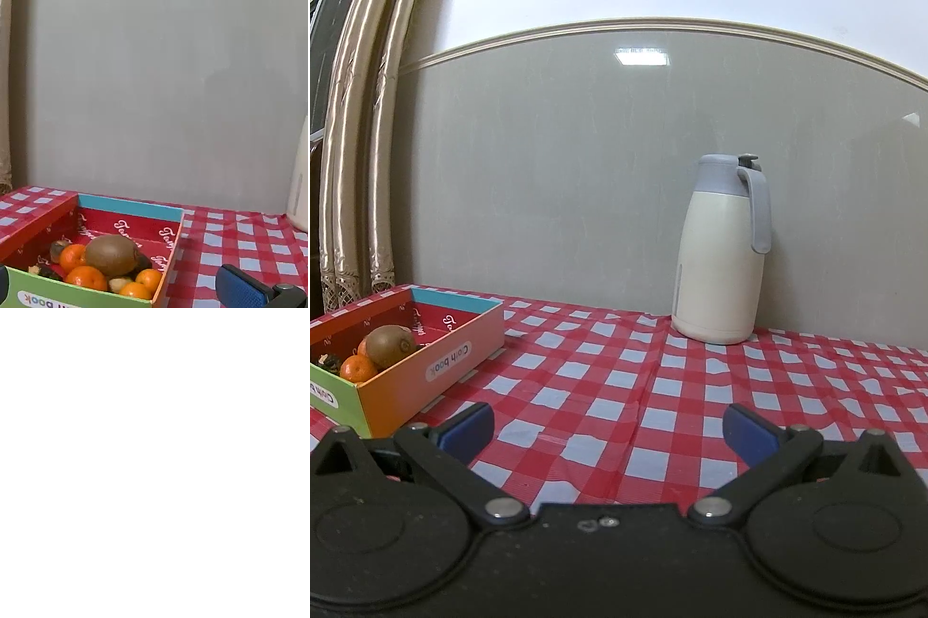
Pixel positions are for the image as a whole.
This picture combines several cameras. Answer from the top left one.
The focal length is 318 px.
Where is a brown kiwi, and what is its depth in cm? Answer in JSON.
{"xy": [112, 255], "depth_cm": 31.3}
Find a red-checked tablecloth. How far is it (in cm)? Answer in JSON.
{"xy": [304, 262], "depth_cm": 39.4}
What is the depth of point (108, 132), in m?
0.708
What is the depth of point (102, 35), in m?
0.658
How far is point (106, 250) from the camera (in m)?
0.316
